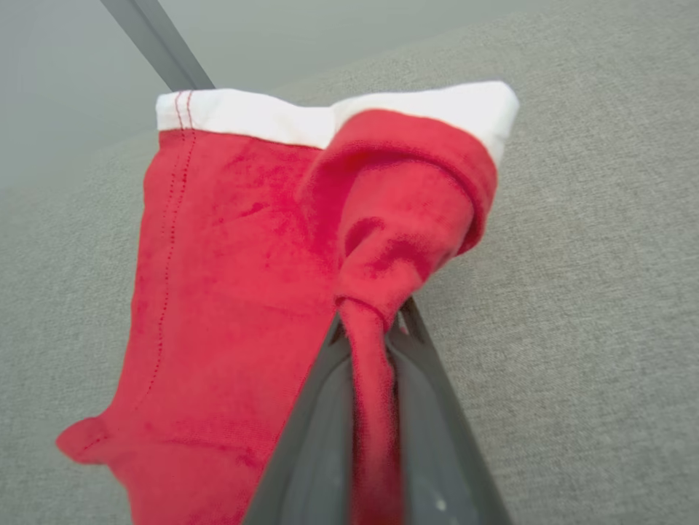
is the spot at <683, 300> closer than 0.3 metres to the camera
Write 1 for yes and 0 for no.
1
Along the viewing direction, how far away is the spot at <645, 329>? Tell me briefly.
0.138 metres or so.
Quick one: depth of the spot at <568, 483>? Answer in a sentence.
The depth is 0.123 metres.
